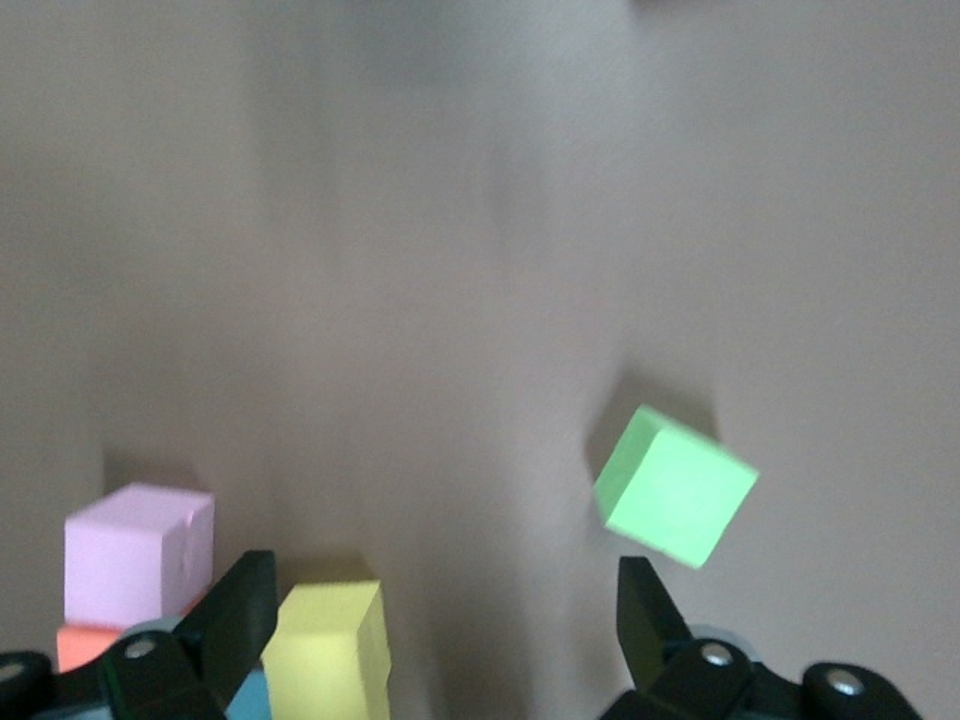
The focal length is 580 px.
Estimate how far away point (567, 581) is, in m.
0.381
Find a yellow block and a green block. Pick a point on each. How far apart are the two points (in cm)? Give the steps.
Yellow block: pixel (329, 651), depth ≈ 33.0 cm
Green block: pixel (677, 488), depth ≈ 30.7 cm
Difference in the image plane ≈ 21.5 cm
Depth difference = 33.0 − 30.7 = 2.3 cm
Total distance = √(difference in the image plane² + depth difference²) = √(21.5² + 2.3²) = 21.6 cm
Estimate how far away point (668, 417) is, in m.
0.362
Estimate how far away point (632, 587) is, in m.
0.136
